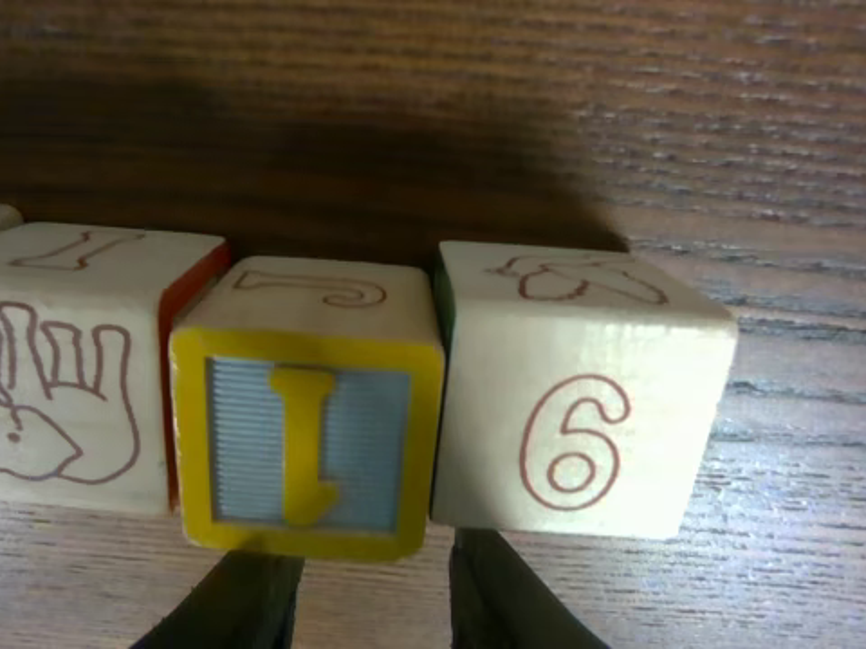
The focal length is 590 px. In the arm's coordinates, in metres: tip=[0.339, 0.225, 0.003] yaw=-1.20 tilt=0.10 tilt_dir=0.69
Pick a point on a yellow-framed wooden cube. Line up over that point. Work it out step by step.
Yellow-framed wooden cube: at (307, 442)
Going straight down, the gripper lands at: (371, 492)
Error right in the picture ~ -0.007 m
Error up in the picture ~ 0.029 m
Picture right, in the arm's axes = (cos(yaw), sin(yaw)) = (cos(-1.20), sin(-1.20)) = (0.362, -0.932)
Picture up, in the arm's axes = (-sin(yaw), cos(yaw)) = (0.932, 0.362)
Move = error right * picture right + error up * picture up = -0.007 * (0.362, -0.932) + 0.029 * (0.932, 0.362) = (0.024, 0.017) m
Goal = tip + move = (0.339, 0.225) + (0.024, 0.017) = (0.363, 0.242) m
Length of the move = sqrt(0.024**2 + 0.017**2) = 0.029 m
Lined up to begin with (within 0.02 m)? 0.029 >= 0.02, so no
